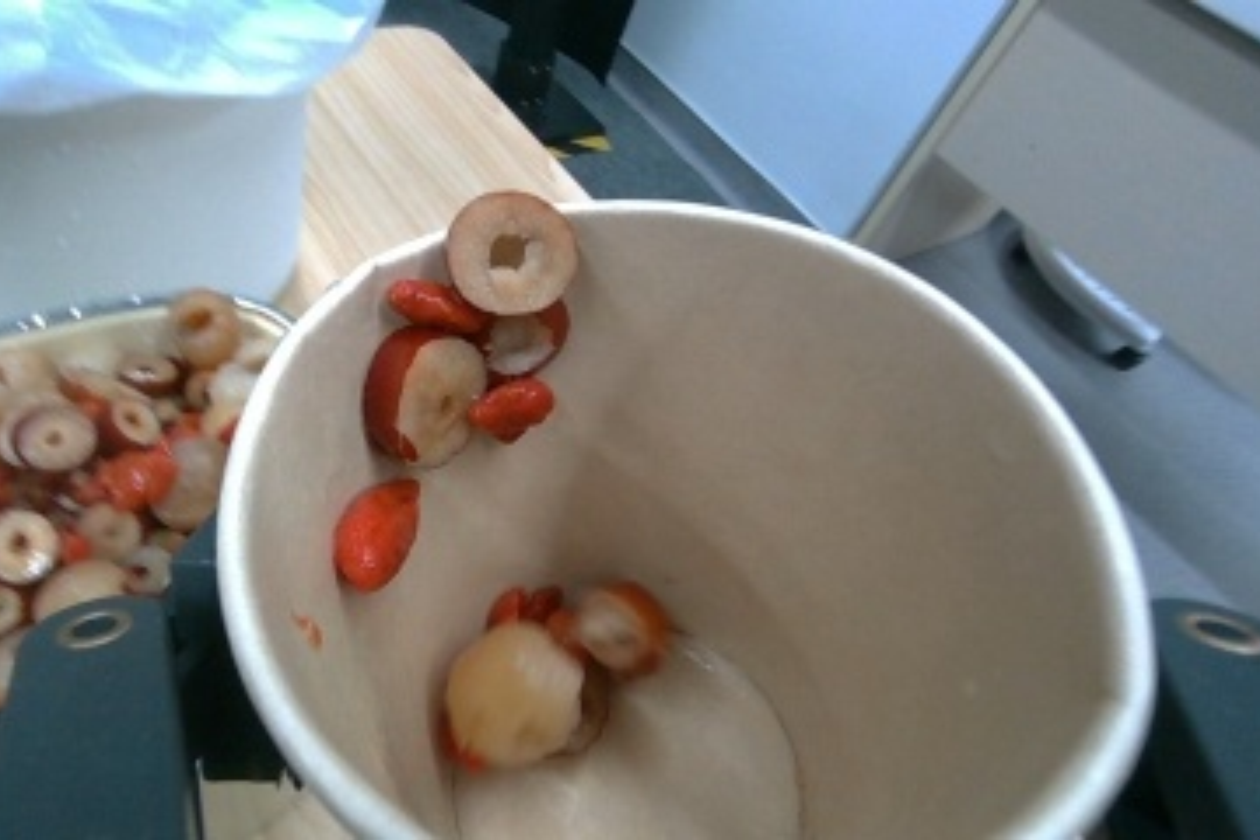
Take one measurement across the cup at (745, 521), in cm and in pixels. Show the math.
Physical size ≈ 8.0 cm
Edges: (218, 521), (1121, 521)
Apparent size = 1121 - 218 = 903 px
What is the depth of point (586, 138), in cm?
169.9
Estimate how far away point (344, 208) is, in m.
0.48
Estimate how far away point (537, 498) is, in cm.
14.4
